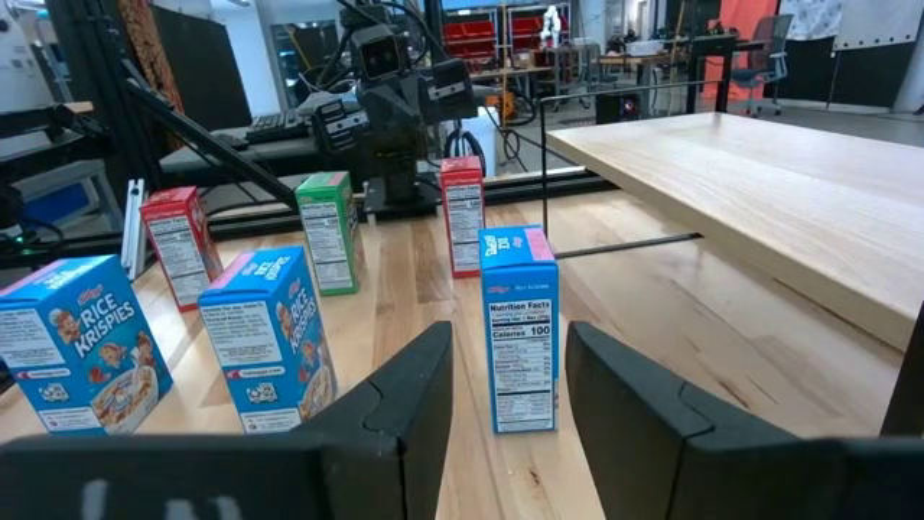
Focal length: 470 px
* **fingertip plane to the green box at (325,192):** 0.374 m
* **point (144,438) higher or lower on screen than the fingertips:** Lower
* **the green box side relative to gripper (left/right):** Left
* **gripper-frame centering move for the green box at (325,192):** Left by 0.156 m, down by 0.045 m
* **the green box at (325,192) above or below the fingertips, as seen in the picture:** Above
